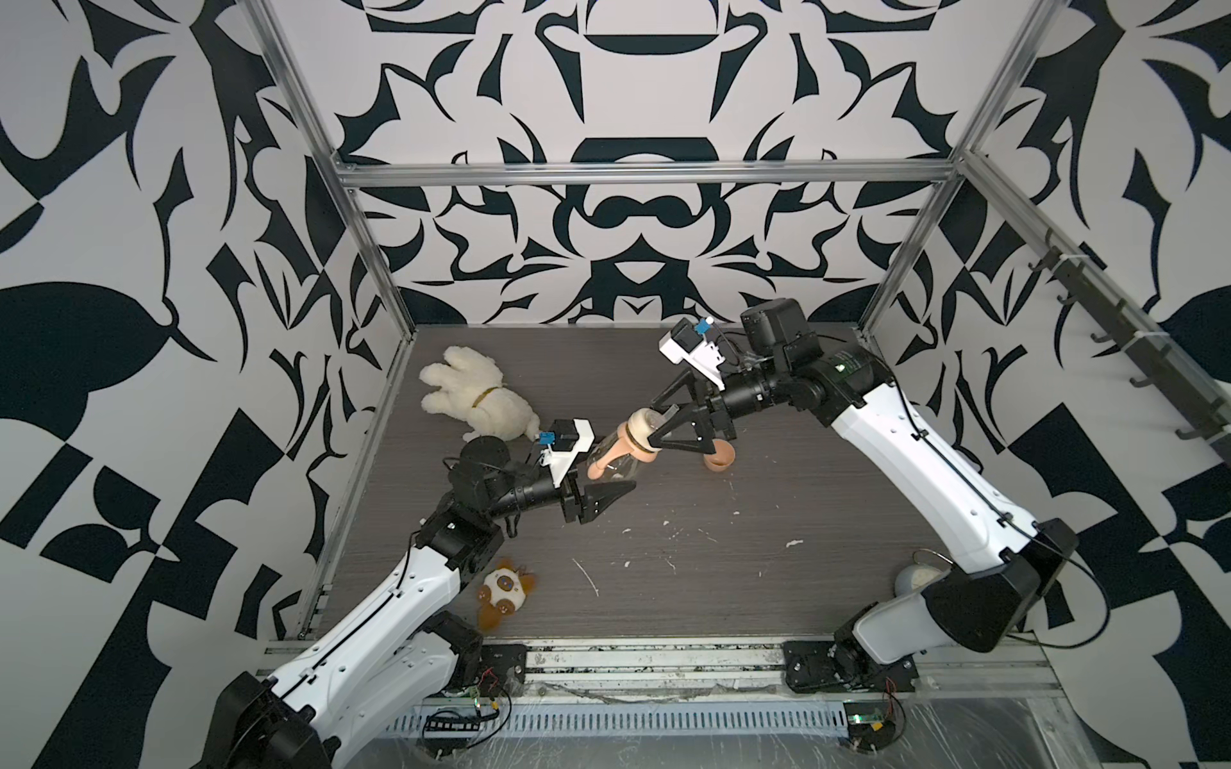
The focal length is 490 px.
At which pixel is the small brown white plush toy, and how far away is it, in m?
(504, 591), 0.805 m
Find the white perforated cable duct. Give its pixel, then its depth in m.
(677, 719), 0.719 m
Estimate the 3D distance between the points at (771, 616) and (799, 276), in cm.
75.7
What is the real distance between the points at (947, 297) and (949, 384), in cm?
17.9
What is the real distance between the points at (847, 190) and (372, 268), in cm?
103.9
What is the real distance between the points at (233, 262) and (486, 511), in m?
0.545
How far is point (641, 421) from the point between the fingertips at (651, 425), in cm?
1.7
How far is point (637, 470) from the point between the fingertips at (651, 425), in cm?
6.8
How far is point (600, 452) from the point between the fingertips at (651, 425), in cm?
10.7
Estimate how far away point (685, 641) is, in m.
0.787
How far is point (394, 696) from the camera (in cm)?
53.9
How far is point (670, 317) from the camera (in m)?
1.254
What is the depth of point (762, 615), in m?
0.811
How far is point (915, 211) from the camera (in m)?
1.034
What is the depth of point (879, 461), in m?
0.490
